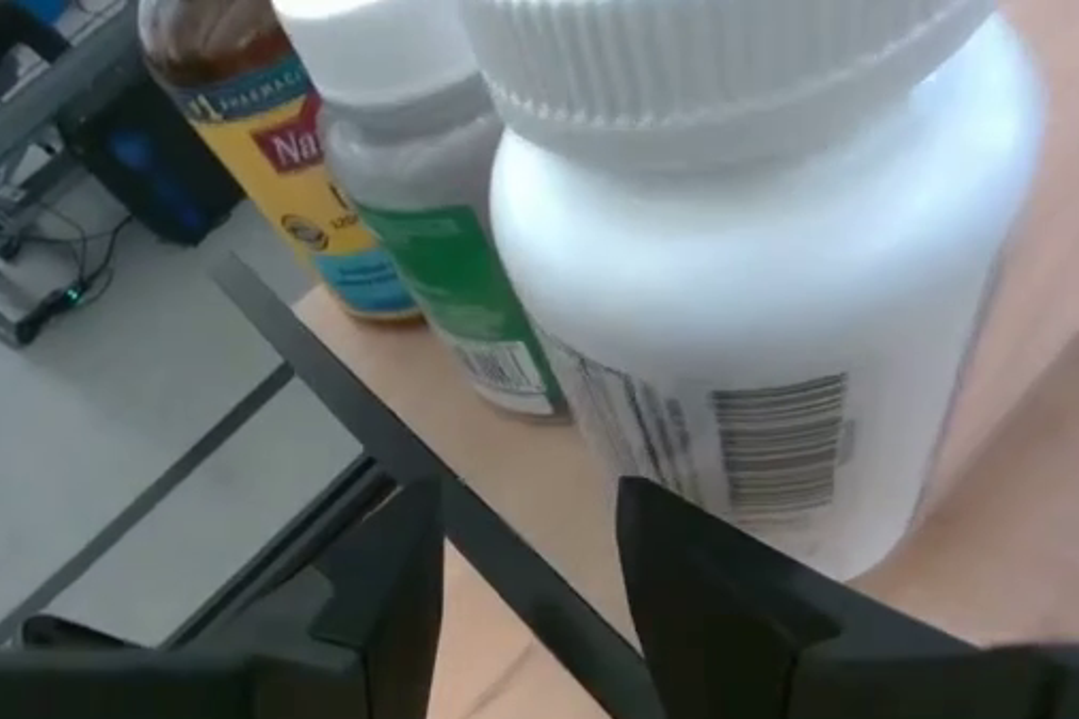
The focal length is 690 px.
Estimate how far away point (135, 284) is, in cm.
218.0
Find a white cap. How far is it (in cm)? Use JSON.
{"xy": [647, 84], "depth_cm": 6.0}
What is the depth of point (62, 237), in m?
2.466
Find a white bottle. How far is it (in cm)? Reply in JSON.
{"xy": [766, 163], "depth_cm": 6.6}
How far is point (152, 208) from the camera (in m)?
2.106
